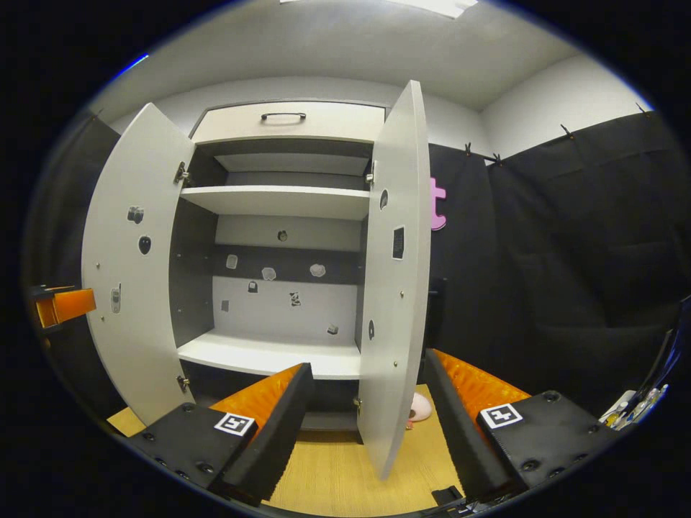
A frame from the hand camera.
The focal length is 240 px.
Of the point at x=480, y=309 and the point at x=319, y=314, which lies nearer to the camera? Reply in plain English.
The point at x=319, y=314 is closest.
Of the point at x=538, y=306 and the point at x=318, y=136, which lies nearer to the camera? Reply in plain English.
The point at x=318, y=136 is closest.
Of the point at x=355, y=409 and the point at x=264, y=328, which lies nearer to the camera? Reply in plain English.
The point at x=355, y=409 is closest.
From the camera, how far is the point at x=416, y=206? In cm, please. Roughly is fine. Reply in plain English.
It's 22 cm away.
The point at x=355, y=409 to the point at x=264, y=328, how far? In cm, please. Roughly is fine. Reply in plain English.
Close to 41 cm.
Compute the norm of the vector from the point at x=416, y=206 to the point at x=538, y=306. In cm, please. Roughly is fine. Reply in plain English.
roughly 92 cm
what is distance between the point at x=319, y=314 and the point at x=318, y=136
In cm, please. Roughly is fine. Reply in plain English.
Best guess: 60 cm.
